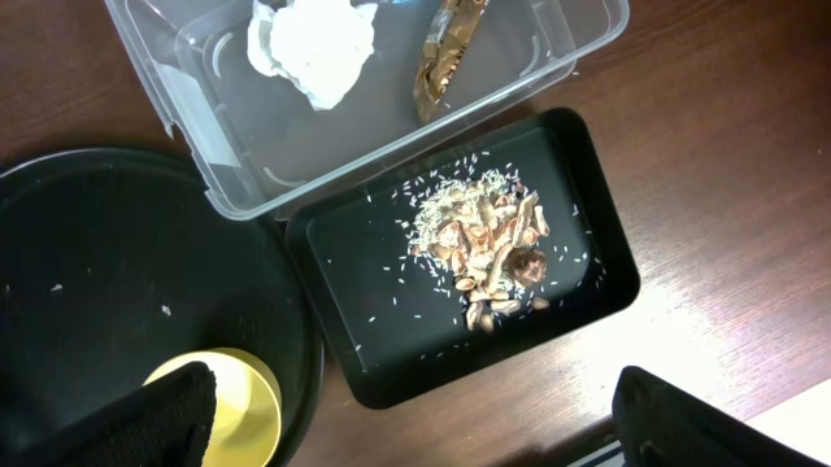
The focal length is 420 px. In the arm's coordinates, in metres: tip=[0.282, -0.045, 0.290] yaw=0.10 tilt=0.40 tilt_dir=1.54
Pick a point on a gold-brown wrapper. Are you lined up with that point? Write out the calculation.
Gold-brown wrapper: at (443, 47)
Spot straight below the gripper: (396, 259)
Gap right in the image ≈ 0.037 m
Gap up in the image ≈ 0.182 m
Image right, in the arm's axes = (cos(yaw), sin(yaw)) = (cos(0.10), sin(0.10)) = (0.995, 0.100)
Image up, in the arm's axes = (-sin(yaw), cos(yaw)) = (-0.100, 0.995)
Move = gap right · image right + gap up · image up = 0.037 · (0.995, 0.100) + 0.182 · (-0.100, 0.995) = (0.019, 0.185) m
Target = tip + move = (0.282, -0.045) + (0.019, 0.185) = (0.301, 0.140) m
Distance to move = √(0.019² + 0.185²) = 0.186 m
Lined up (within 0.02 m)? 0.186 ≥ 0.02, so no
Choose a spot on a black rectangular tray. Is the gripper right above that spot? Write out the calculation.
Black rectangular tray: at (405, 345)
Spot straight below the gripper: (396, 259)
Gap right in the image ≈ 0.010 m
Gap up in the image ≈ -0.082 m
Image right, in the arm's axes = (cos(yaw), sin(yaw)) = (cos(0.10), sin(0.10)) = (0.995, 0.100)
Image up, in the arm's axes = (-sin(yaw), cos(yaw)) = (-0.100, 0.995)
Move = gap right · image right + gap up · image up = 0.010 · (0.995, 0.100) + (-0.082) · (-0.100, 0.995) = (0.018, -0.081) m
Target = tip + move = (0.282, -0.045) + (0.018, -0.081) = (0.300, -0.126) m
Distance to move = √(0.018² + (-0.081)²) = 0.083 m
Lined up (within 0.02 m)? 0.083 ≥ 0.02, so no
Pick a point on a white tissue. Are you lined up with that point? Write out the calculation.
White tissue: at (309, 38)
Spot straight below the gripper: (396, 259)
Gap right in the image ≈ -0.067 m
Gap up in the image ≈ 0.172 m
Image right, in the arm's axes = (cos(yaw), sin(yaw)) = (cos(0.10), sin(0.10)) = (0.995, 0.100)
Image up, in the arm's axes = (-sin(yaw), cos(yaw)) = (-0.100, 0.995)
Move = gap right · image right + gap up · image up = -0.067 · (0.995, 0.100) + 0.172 · (-0.100, 0.995) = (-0.084, 0.164) m
Target = tip + move = (0.282, -0.045) + (-0.084, 0.164) = (0.198, 0.119) m
Distance to move = √((-0.084)² + 0.164²) = 0.184 m
Lined up (within 0.02 m)? 0.184 ≥ 0.02, so no
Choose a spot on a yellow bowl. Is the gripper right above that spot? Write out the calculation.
Yellow bowl: at (249, 400)
Spot straight below the gripper: (396, 259)
Gap right in the image ≈ -0.135 m
Gap up in the image ≈ -0.133 m
Image right, in the arm's axes = (cos(yaw), sin(yaw)) = (cos(0.10), sin(0.10)) = (0.995, 0.100)
Image up, in the arm's axes = (-sin(yaw), cos(yaw)) = (-0.100, 0.995)
Move = gap right · image right + gap up · image up = -0.135 · (0.995, 0.100) + (-0.133) · (-0.100, 0.995) = (-0.121, -0.146) m
Target = tip + move = (0.282, -0.045) + (-0.121, -0.146) = (0.161, -0.191) m
Distance to move = √((-0.121)² + (-0.146)²) = 0.190 m
Lined up (within 0.02 m)? 0.190 ≥ 0.02, so no
